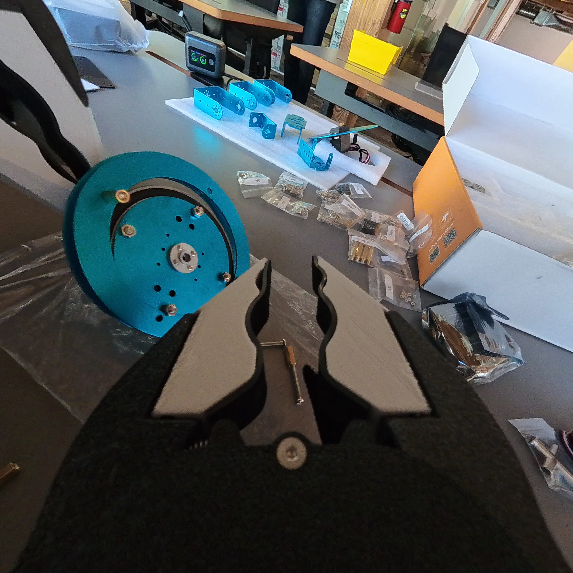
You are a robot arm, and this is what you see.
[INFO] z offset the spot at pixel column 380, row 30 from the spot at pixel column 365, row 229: 1.58 m
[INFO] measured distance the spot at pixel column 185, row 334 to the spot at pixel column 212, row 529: 0.05 m
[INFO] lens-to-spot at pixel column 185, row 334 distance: 0.09 m
